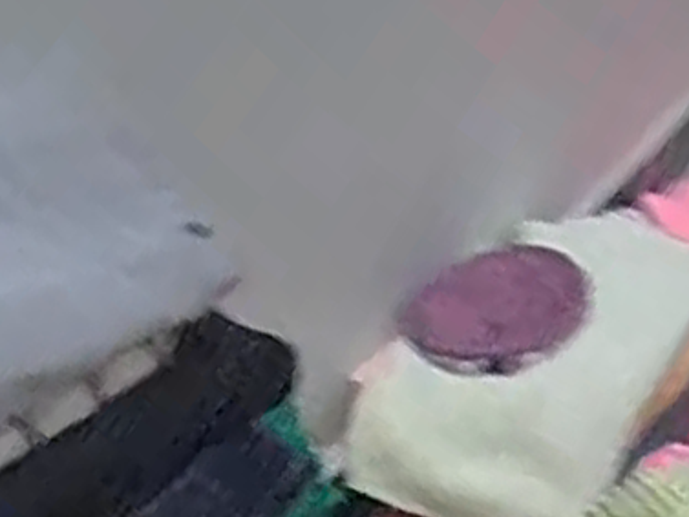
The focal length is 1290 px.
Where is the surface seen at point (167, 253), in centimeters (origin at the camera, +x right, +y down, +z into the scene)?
(-7.5, -0.2, 55.7)

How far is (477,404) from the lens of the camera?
874 mm

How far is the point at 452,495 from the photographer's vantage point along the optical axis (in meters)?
0.85

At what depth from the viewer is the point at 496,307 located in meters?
0.93

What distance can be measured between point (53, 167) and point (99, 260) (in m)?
0.04

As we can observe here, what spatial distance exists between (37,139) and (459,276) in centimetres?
42.8

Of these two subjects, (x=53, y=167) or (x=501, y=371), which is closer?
(x=53, y=167)

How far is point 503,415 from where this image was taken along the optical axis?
2.866 feet

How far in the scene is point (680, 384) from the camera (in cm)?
100.4

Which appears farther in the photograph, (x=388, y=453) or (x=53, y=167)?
(x=388, y=453)

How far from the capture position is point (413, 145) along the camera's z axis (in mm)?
1361

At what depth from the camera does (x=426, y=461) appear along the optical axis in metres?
0.85

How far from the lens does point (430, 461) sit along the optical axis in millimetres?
852

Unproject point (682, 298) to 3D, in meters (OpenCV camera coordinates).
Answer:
(0.263, 0.031, 0.984)

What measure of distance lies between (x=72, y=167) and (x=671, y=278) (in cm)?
57.2

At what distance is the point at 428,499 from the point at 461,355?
0.362 feet

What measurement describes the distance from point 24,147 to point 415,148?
2.721 feet

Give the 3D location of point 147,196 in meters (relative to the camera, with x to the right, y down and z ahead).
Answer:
(-0.083, -0.026, 0.558)

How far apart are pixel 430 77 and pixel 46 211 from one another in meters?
0.76

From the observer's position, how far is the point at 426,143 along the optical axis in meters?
1.34
